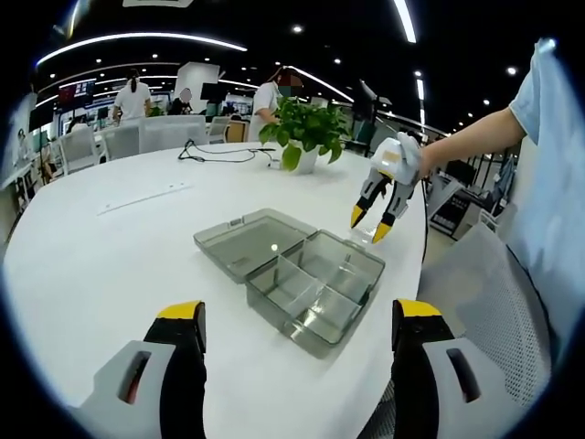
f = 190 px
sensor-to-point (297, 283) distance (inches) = 10.1
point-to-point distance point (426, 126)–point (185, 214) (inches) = 259.9
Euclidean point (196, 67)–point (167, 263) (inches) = 240.9
